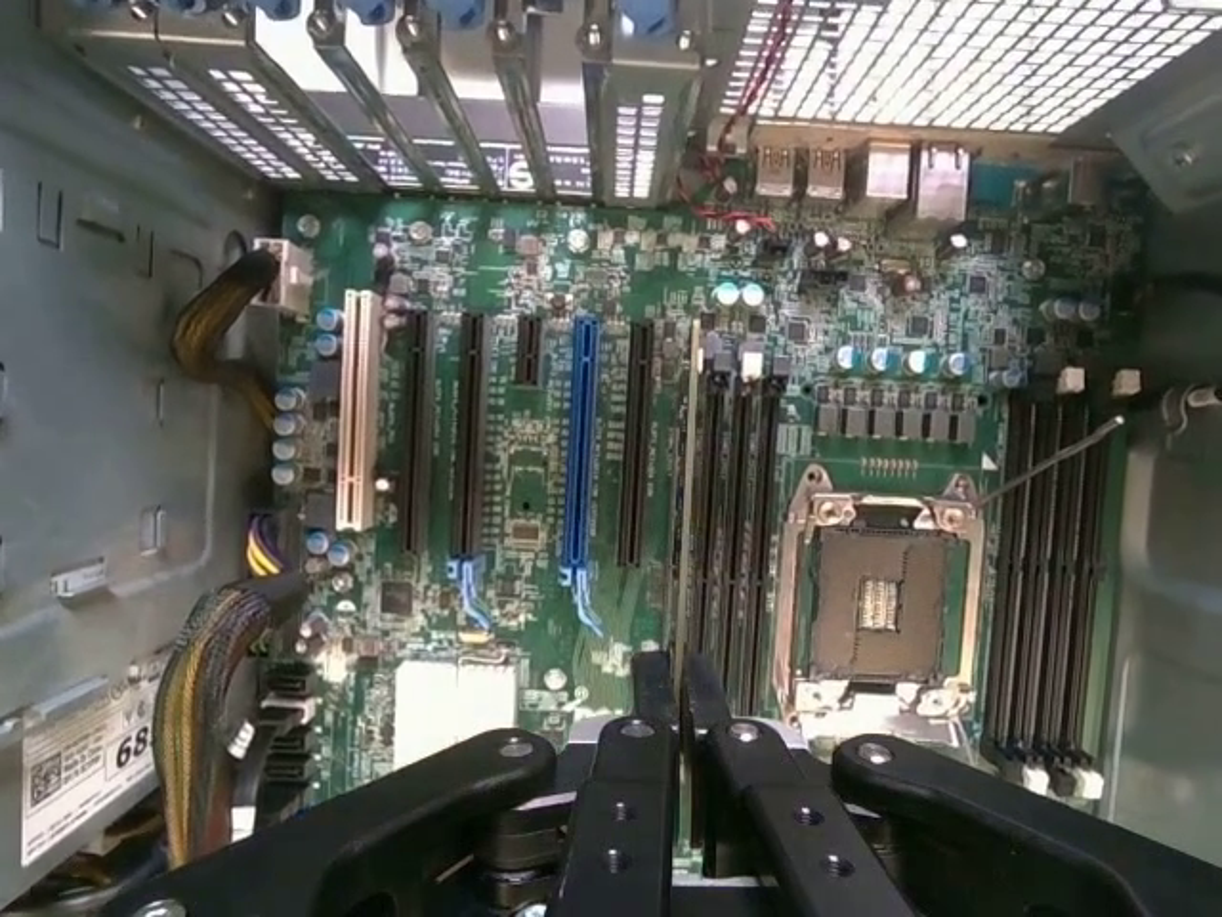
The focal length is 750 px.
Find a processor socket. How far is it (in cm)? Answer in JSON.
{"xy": [879, 602], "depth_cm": 28.2}
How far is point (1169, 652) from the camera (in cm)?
26.2
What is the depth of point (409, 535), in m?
0.27
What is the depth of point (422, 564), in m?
0.28
